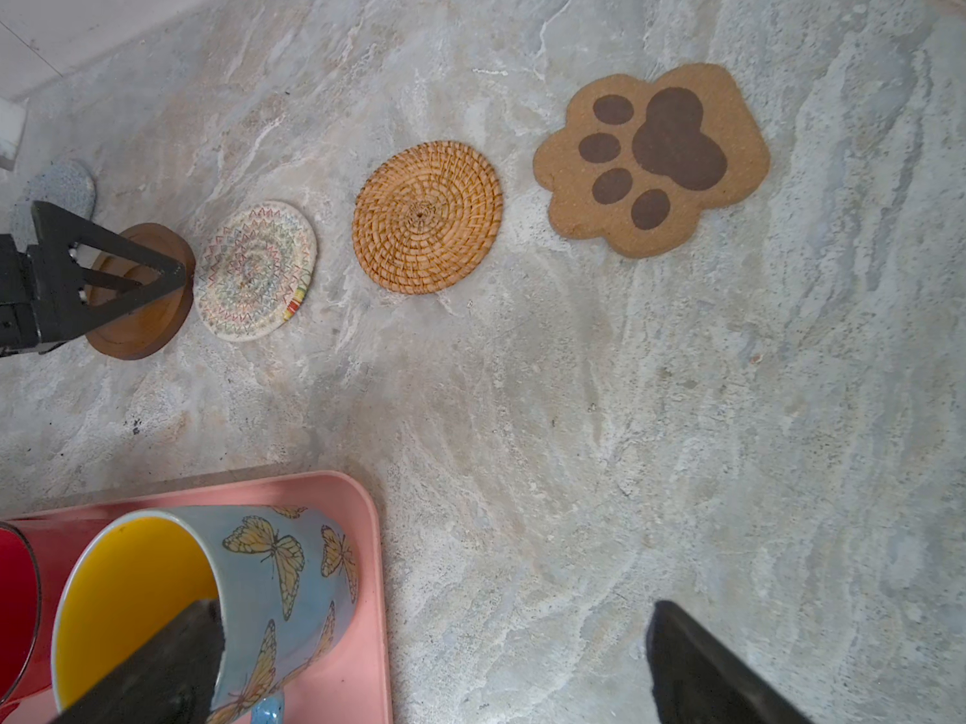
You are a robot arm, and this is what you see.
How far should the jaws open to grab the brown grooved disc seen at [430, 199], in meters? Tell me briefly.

I'd put it at 0.108 metres.

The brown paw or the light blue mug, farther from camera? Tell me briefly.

I think the brown paw.

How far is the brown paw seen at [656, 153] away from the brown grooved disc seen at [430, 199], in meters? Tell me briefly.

0.141 metres or so.

